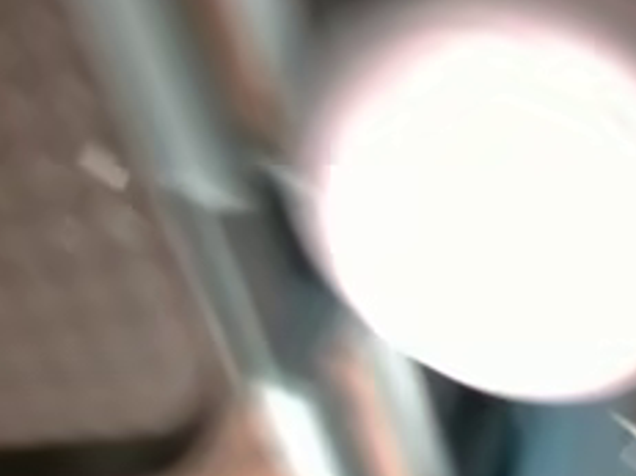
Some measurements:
- depth at the spot at pixel (139, 436): 29 centimeters.
- the spot at pixel (180, 56)/the spot at pixel (629, 226) farther from lens: The spot at pixel (180, 56).
- camera proximity the spot at pixel (535, 213) vs the spot at pixel (166, 400): The spot at pixel (535, 213).
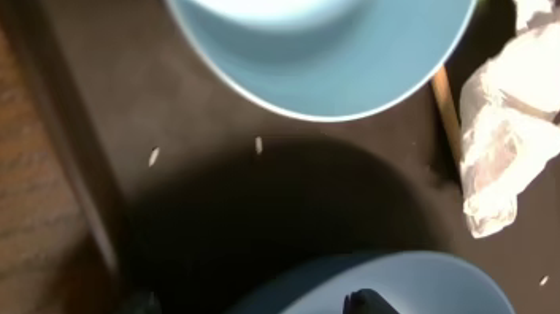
- depth at the spot at pixel (432, 119): 25 centimeters.
- the spot at pixel (0, 156)/the spot at pixel (357, 222) farther from lens: The spot at pixel (357, 222).
- camera proximity the spot at pixel (381, 100) vs the spot at pixel (291, 156): The spot at pixel (381, 100).
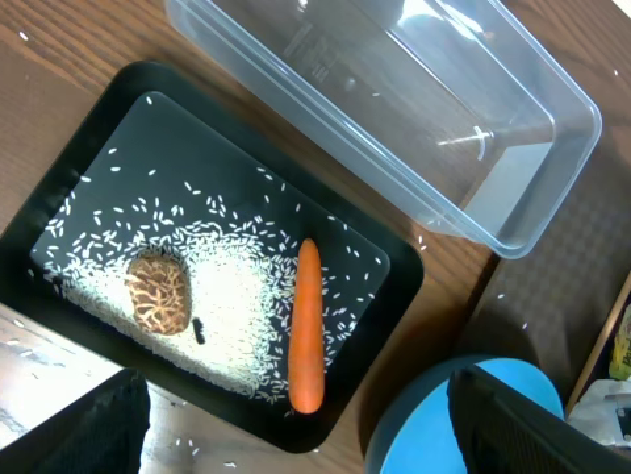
- depth at the spot at pixel (175, 339): 33 centimeters.
- the spot at pixel (59, 254)/the spot at pixel (393, 420) farther from lens: The spot at pixel (393, 420).
- camera proximity the spot at pixel (36, 320) vs the spot at pixel (604, 419): The spot at pixel (36, 320).
